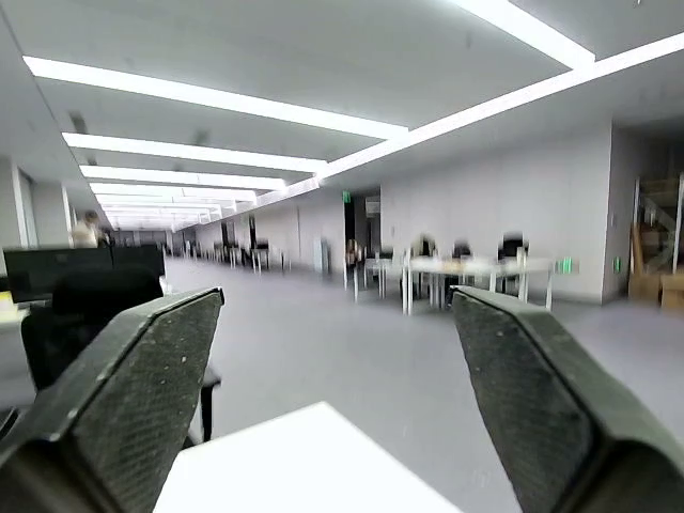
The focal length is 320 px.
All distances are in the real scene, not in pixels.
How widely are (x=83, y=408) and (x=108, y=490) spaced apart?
0.052 feet

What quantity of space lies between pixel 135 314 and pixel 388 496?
1.939ft

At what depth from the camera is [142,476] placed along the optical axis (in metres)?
0.064

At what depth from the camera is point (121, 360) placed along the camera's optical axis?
61mm

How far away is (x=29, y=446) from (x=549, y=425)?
83mm

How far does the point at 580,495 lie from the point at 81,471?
80 millimetres

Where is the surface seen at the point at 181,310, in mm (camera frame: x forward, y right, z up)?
(79, -38, -8)

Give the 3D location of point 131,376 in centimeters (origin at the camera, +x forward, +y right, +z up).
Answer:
(6.2, -4.0, -1.9)

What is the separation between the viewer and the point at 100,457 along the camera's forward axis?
54mm

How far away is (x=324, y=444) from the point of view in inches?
26.64

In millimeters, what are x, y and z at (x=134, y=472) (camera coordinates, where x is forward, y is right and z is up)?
(62, -39, -37)

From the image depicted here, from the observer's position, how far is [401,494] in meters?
0.535

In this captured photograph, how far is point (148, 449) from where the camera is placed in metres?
0.066

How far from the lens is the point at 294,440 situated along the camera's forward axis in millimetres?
688

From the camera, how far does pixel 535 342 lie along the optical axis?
6.3cm

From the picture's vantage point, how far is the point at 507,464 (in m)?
0.071

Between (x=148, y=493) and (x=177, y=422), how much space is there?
0.047 feet
